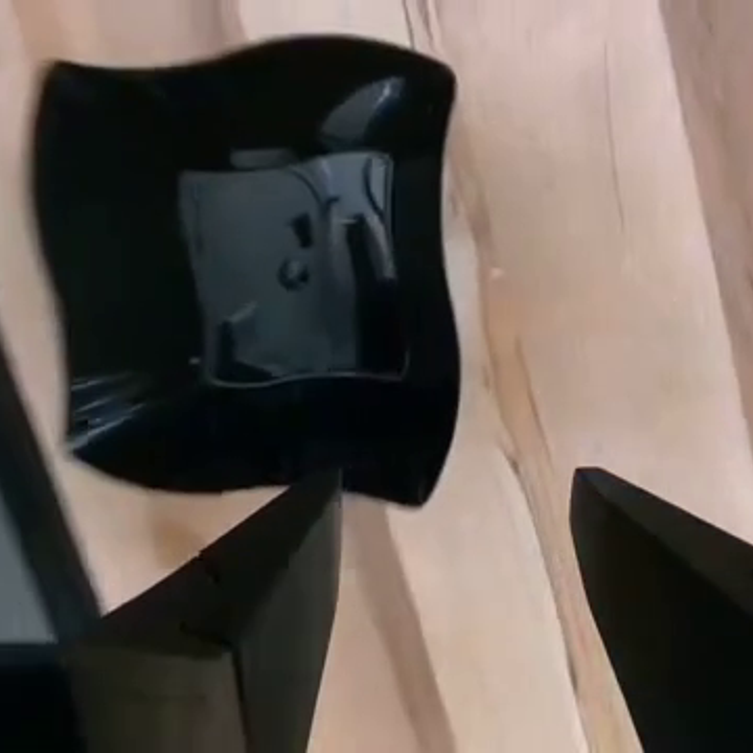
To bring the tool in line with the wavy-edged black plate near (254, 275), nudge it left.
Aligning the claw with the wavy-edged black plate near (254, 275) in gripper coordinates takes 4.1 cm left and 2.6 cm up.
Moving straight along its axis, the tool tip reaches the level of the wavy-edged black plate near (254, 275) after 4.2 cm.
